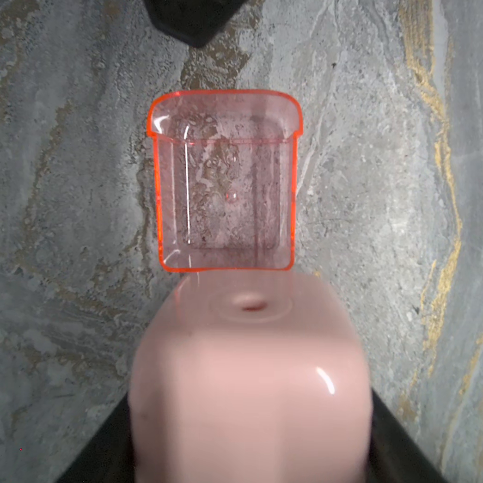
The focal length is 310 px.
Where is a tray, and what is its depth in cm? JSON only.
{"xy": [225, 184], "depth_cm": 14.0}
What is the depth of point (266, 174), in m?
0.140
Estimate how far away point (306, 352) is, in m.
0.066
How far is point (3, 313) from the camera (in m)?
0.147
